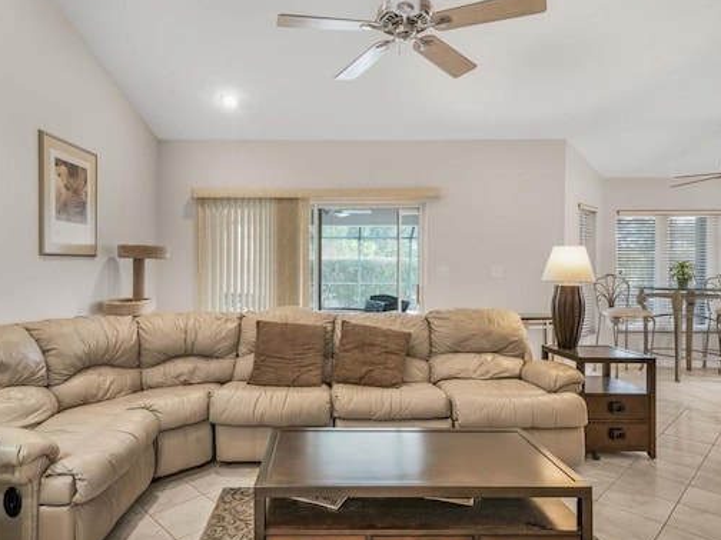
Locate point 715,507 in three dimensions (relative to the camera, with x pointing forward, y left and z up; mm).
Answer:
(2229, -1868, -1250)

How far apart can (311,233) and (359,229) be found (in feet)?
1.72

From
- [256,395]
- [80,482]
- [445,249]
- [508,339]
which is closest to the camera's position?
[80,482]

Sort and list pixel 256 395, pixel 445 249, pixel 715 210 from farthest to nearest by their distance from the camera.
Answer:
pixel 715 210 → pixel 445 249 → pixel 256 395

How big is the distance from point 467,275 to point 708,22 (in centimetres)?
272

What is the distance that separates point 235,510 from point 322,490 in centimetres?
101

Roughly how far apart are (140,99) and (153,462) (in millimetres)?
3155

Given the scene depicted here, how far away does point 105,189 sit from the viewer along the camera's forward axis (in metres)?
3.81

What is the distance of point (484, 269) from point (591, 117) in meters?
1.76

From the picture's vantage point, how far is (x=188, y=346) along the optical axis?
126 inches

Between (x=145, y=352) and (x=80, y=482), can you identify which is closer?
(x=80, y=482)

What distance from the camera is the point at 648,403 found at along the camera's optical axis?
9.31ft

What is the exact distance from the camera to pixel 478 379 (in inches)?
123

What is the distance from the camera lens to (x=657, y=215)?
5506mm

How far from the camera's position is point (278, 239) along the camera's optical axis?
4618 millimetres

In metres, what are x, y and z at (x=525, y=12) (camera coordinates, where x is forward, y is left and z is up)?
(2.01, -0.77, 1.20)

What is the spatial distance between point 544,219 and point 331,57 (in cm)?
260

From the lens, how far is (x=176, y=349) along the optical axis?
3.17 metres

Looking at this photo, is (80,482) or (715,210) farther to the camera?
(715,210)

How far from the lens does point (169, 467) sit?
263 centimetres

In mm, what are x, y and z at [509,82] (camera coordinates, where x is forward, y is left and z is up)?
(3648, -1265, 1584)

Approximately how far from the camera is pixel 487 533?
1.52 metres

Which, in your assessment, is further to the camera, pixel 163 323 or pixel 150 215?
pixel 150 215
